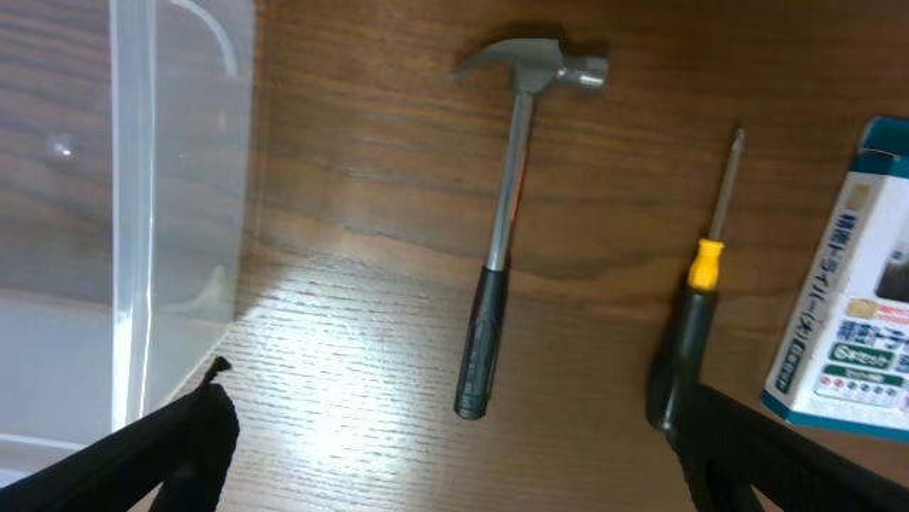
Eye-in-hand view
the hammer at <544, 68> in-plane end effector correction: right by 38 mm and up by 62 mm
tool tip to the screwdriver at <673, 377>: 172 mm
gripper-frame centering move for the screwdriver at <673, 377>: right by 109 mm and down by 77 mm
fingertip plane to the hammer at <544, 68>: 134 mm
